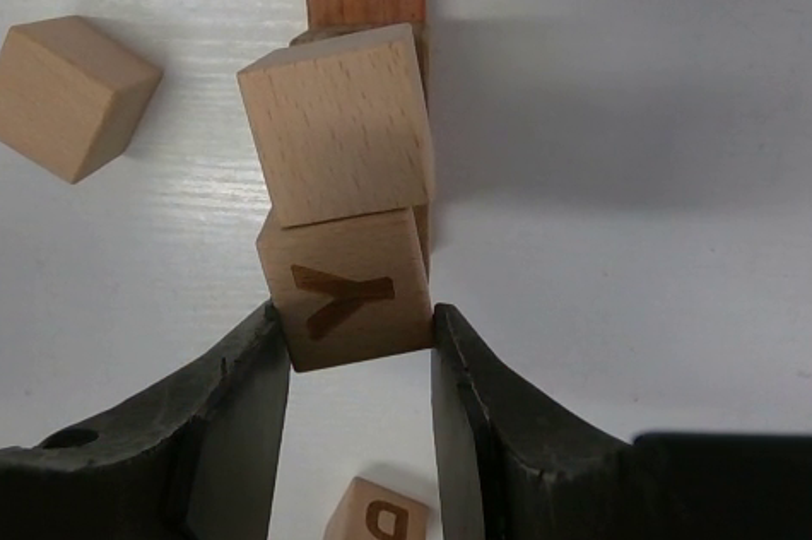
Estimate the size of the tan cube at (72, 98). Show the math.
Actual size ≈ 3.8 cm
Endpoints: (0, 55), (132, 134)
Apparent size = √((132 - 0)² + (134 - 55)²) = 154 px
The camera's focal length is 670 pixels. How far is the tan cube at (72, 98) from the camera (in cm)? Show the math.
Depth = focal length · actual size / apparent size = 670 · 3.8 / 154 = 16.5 cm
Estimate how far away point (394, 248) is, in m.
0.126
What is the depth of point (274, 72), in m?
0.116
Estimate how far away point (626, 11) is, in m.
0.175
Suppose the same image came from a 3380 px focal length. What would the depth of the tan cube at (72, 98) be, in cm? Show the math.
Depth = focal length · actual size / apparent size = 3380 · 3.8 / 154 = 83.4 cm
